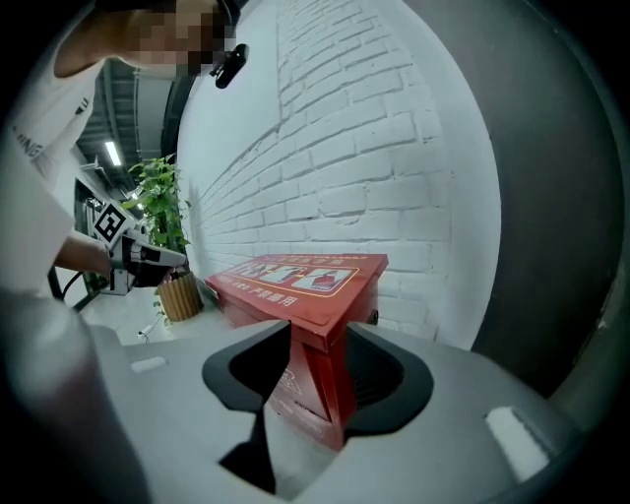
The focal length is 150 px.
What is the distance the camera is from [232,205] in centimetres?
64.6

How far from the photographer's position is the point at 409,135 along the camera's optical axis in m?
0.204

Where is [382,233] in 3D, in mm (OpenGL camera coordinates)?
(132, 33, -284)

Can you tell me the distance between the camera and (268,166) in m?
0.440

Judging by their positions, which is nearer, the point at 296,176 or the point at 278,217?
the point at 296,176

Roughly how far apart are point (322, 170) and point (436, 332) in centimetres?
45.0

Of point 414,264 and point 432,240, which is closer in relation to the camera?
point 432,240

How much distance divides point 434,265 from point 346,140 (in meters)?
0.312

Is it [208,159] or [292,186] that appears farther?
[208,159]

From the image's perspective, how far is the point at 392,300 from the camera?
29.8cm

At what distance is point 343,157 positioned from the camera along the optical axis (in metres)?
0.293

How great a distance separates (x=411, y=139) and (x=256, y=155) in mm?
493

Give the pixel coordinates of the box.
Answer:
[295,282]

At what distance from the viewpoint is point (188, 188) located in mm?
1301

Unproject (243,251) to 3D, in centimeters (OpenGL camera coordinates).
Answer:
(-34.8, -0.5, -67.0)

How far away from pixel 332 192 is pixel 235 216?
0.528 m

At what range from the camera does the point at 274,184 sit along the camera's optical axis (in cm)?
44.1

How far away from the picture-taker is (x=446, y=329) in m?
0.231
